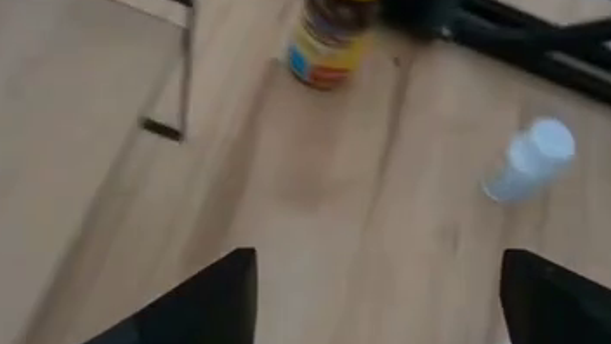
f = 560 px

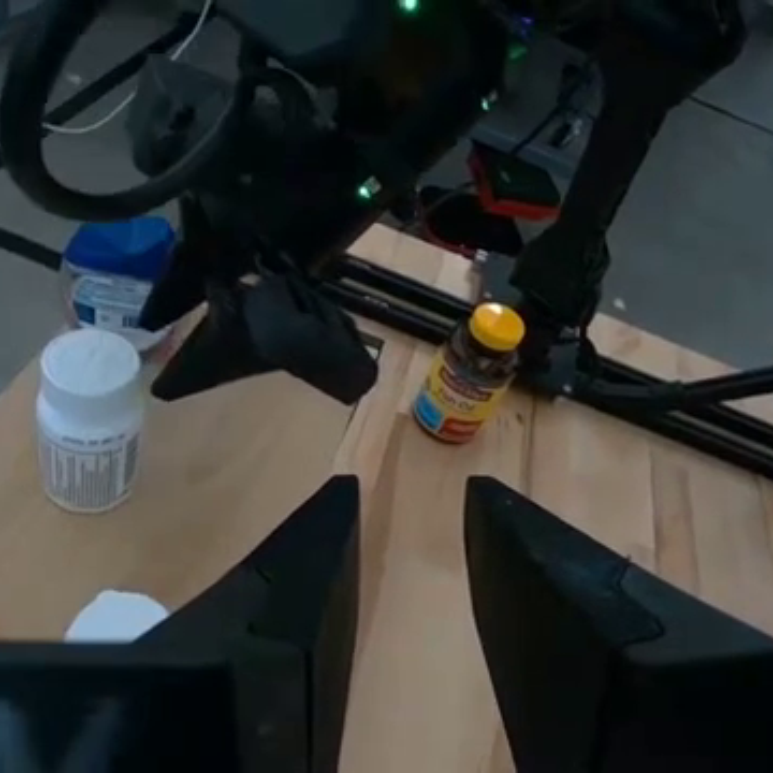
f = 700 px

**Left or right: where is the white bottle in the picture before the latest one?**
Right

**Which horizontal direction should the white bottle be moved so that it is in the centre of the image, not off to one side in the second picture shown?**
Right

